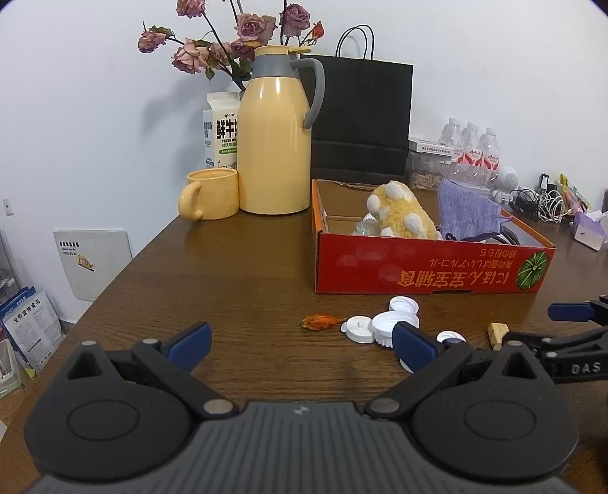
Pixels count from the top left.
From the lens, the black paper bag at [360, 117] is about 56 centimetres away.
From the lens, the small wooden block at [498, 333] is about 22 centimetres away.
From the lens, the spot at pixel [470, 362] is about 8 centimetres away.
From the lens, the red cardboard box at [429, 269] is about 28 centimetres away.
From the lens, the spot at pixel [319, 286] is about 30 centimetres away.
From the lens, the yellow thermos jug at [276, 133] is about 45 centimetres away.
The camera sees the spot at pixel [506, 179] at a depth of 64 centimetres.
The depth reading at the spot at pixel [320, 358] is 22 centimetres.
